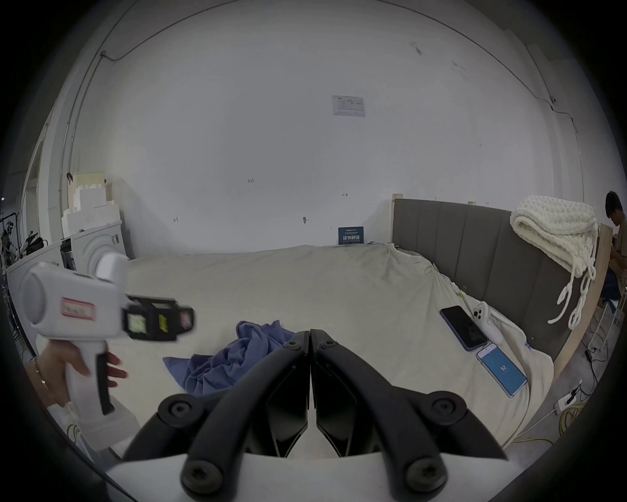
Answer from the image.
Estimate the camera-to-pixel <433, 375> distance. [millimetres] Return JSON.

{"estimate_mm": 265}

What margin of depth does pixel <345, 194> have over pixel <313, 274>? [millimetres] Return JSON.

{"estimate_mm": 409}

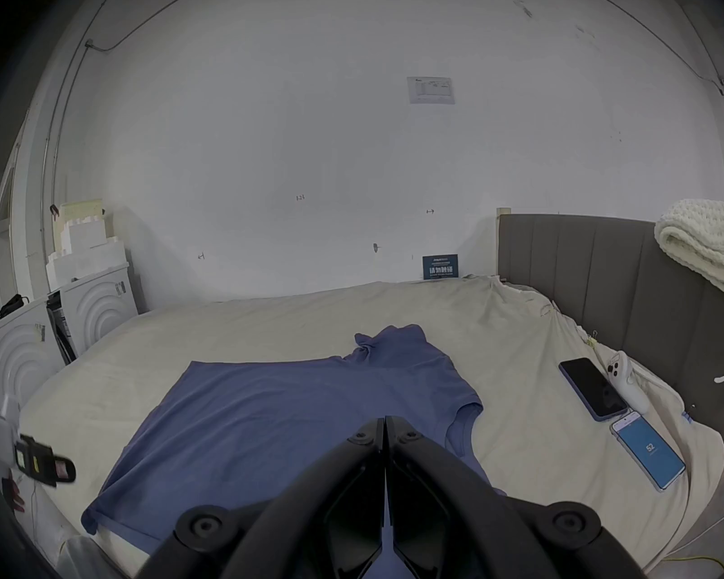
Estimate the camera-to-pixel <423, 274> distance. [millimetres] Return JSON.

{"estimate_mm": 1228}

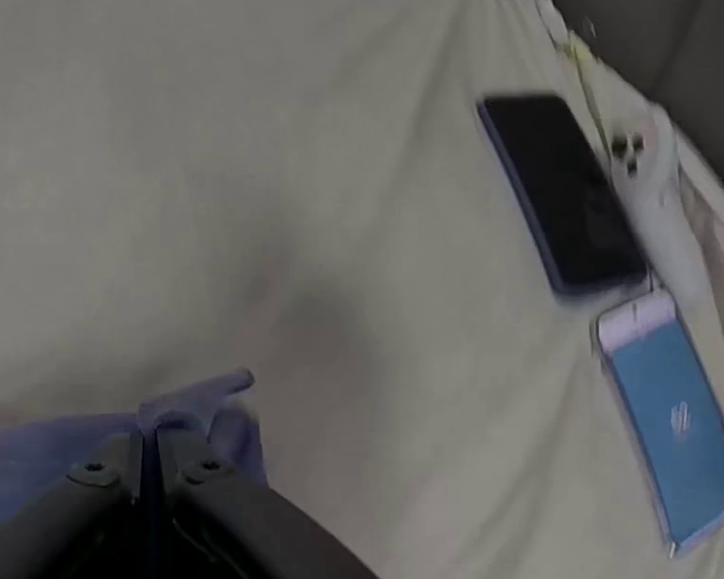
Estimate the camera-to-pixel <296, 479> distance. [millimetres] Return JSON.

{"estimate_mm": 249}

